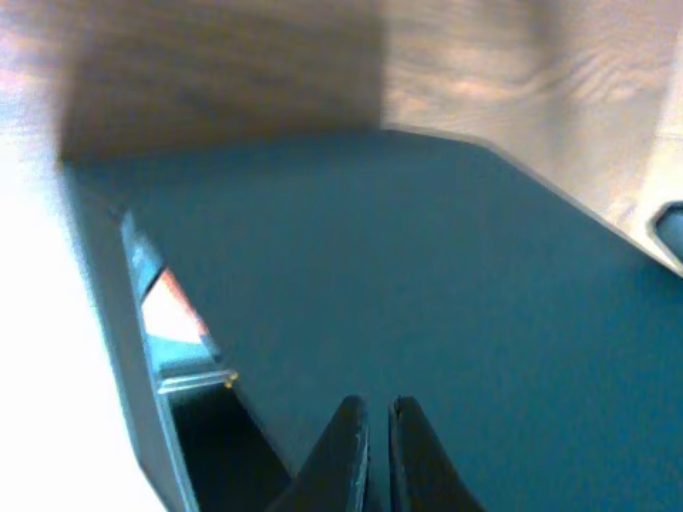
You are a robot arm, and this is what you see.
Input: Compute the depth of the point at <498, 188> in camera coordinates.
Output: 23.7cm
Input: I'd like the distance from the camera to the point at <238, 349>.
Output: 12.6cm
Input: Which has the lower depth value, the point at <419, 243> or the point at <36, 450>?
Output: The point at <419, 243>
